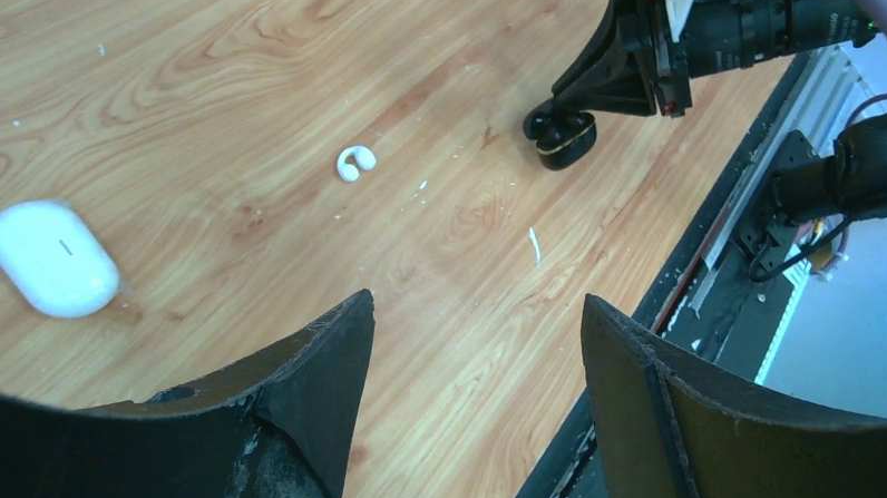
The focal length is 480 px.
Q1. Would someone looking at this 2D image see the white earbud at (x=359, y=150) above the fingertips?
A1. Yes

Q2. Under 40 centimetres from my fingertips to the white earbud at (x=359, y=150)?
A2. Yes

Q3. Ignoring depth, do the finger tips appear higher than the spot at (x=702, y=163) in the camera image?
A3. No

